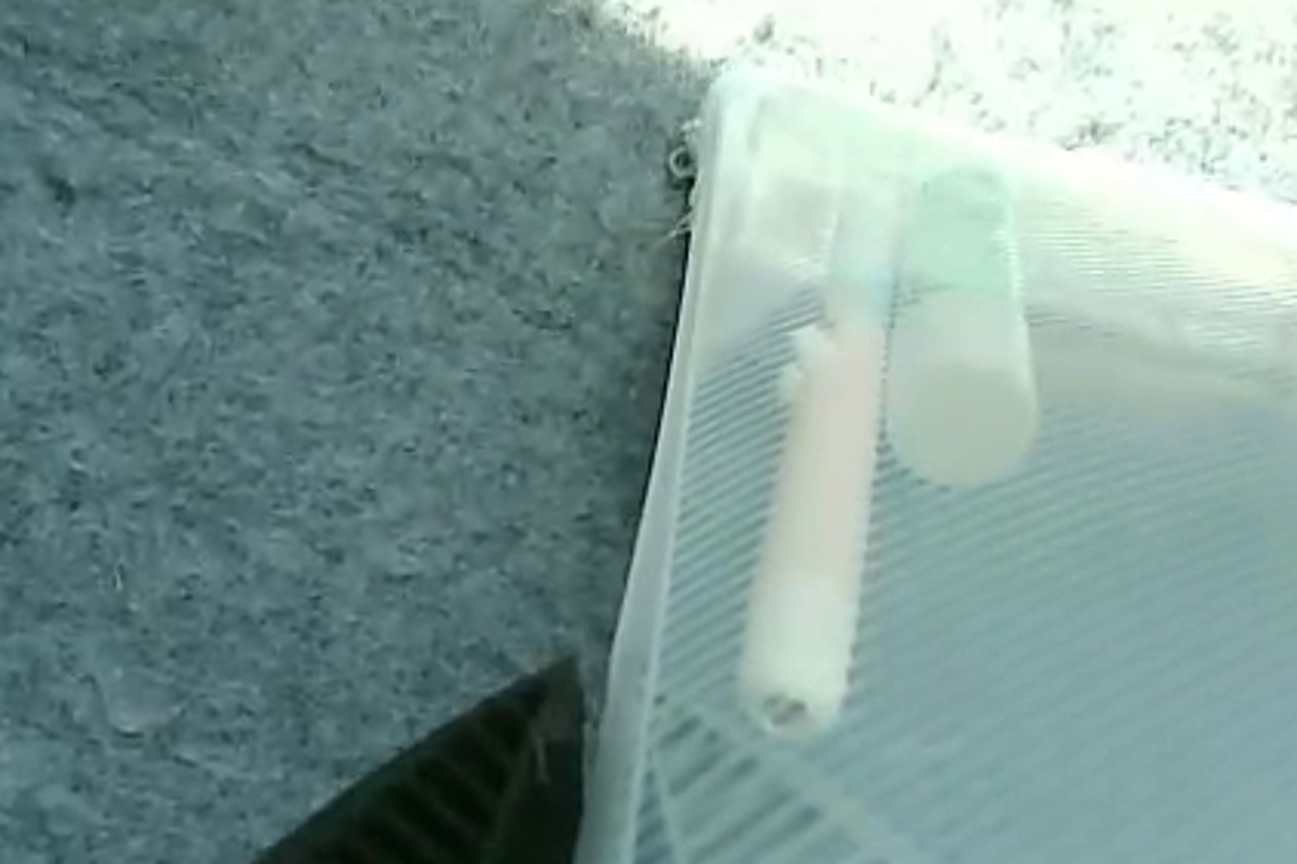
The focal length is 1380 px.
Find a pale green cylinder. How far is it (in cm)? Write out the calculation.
Position in the image: (963, 330)
Edges: (892, 327), (1024, 327)
Size in the image = 1024 - 892 = 132 px
Real size ≈ 1.8 cm
Distance from the camera = focal length * real size / size in the image = 1380 * 1.8 / 132 = 18.8 cm
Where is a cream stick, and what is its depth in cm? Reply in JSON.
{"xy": [816, 536], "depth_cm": 16.8}
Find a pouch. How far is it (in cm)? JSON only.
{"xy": [1117, 598], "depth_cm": 18.0}
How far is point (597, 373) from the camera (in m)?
0.25
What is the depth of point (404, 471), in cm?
24.4
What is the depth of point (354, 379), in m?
0.24
